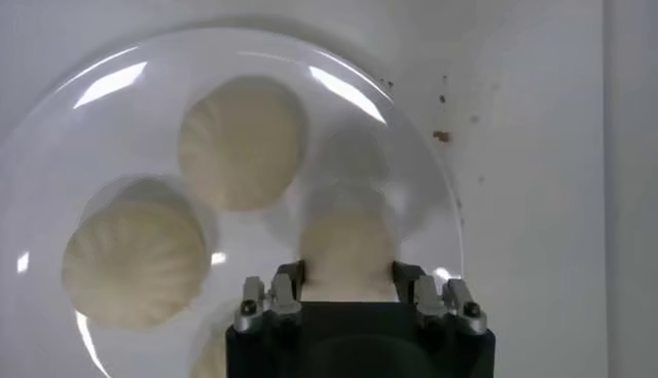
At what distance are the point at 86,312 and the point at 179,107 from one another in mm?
145

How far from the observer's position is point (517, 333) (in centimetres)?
27.3

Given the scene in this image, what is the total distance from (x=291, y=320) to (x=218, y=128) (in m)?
0.140

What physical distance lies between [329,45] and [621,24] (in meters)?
0.242

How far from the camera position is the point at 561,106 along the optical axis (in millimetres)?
278

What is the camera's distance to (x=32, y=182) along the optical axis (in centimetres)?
21.2

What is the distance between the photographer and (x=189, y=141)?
229 millimetres

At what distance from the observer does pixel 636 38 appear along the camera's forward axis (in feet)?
0.873

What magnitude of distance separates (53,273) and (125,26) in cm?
17.6

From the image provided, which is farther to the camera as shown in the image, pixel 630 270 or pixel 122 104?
pixel 630 270

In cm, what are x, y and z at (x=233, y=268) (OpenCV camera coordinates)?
(-7.1, 5.6, 24.1)

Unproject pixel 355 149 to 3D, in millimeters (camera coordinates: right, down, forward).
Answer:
(16, -30, 248)

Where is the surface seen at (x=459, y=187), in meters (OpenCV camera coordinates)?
(0.100, -0.002, 0.266)

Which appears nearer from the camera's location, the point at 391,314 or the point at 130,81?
the point at 391,314

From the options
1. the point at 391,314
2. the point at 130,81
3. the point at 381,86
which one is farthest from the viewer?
the point at 381,86

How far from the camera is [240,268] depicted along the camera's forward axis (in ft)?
0.794

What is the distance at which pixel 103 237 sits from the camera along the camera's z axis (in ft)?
0.702

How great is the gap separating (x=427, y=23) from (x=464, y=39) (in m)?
0.033

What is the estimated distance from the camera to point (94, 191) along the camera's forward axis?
0.731 feet

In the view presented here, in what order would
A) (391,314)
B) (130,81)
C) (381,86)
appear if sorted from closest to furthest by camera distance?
(391,314) < (130,81) < (381,86)

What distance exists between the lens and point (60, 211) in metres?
0.218

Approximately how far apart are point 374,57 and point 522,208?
0.559 feet
